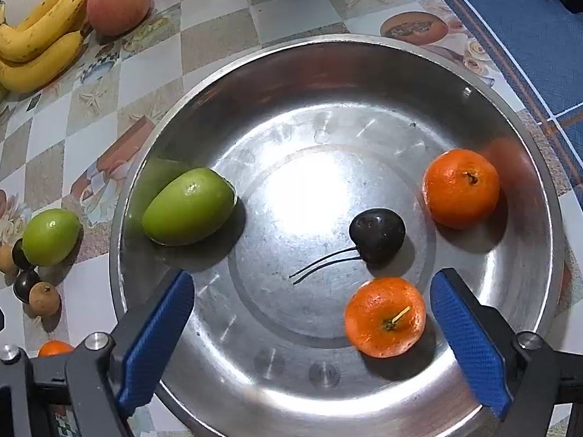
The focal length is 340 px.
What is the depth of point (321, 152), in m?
0.200
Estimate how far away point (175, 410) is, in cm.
12.4
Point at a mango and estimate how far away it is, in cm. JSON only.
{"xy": [194, 206], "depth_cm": 16.8}
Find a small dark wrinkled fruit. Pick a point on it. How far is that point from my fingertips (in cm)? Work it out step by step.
Where the fingertips would meet: at (312, 274), depth ≈ 12.9 cm
Small dark wrinkled fruit: at (376, 231), depth ≈ 15.6 cm
Ahead = object depth - fingertip depth = 15.6 - 12.9 = 2.7 cm
Right of the fingertips ≈ 3.1 cm
Down from the fingertips ≈ -1.3 cm
Straight-line distance = √(ahead² + right² + down²) = √(2.7² + 3.1² + (-1.3)²) = 4.3 cm
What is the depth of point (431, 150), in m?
0.188
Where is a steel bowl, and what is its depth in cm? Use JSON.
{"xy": [321, 129], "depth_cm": 20.6}
